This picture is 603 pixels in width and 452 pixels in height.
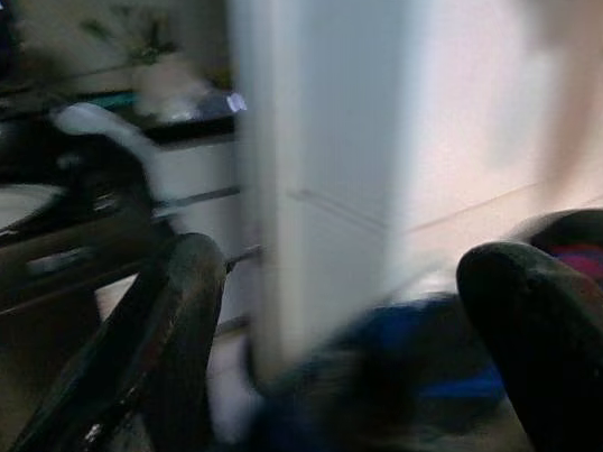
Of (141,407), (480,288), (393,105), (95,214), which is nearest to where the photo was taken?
(141,407)

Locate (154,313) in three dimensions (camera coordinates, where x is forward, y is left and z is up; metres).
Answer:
(0.067, 0.022, -0.013)

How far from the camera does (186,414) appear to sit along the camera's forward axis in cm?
7.1

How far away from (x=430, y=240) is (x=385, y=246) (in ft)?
0.169

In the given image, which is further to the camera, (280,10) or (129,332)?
(280,10)

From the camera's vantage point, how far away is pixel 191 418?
0.074 m

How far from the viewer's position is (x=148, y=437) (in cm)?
6.0

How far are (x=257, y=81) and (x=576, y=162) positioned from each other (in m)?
0.331

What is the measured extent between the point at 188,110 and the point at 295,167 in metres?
0.781

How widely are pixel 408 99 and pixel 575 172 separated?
0.279 meters

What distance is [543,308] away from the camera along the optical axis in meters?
0.071

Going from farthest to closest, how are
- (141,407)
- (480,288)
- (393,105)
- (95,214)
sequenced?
(95,214) > (393,105) > (480,288) > (141,407)

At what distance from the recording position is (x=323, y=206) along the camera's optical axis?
14.28 inches

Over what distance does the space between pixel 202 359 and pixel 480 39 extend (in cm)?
30.1

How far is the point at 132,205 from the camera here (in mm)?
420

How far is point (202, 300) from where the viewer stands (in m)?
0.081

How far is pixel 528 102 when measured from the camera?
0.366m

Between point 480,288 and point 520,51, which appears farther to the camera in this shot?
point 520,51

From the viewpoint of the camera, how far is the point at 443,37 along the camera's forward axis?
28.4 cm

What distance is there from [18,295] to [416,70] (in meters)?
0.357

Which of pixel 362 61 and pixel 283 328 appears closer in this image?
pixel 362 61

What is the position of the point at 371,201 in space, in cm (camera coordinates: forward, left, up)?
(31.6, -4.9, 1.7)

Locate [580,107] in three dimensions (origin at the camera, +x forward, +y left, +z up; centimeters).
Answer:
(41.8, -26.1, 11.1)
